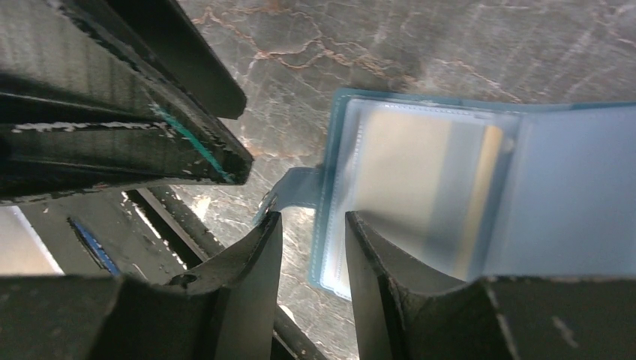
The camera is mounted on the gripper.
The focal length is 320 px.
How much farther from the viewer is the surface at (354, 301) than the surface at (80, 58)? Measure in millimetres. 31
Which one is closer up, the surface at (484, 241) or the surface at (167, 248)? surface at (484, 241)
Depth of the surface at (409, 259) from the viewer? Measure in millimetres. 91
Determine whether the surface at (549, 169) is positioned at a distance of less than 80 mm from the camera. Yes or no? No.
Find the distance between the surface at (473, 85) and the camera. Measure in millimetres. 134
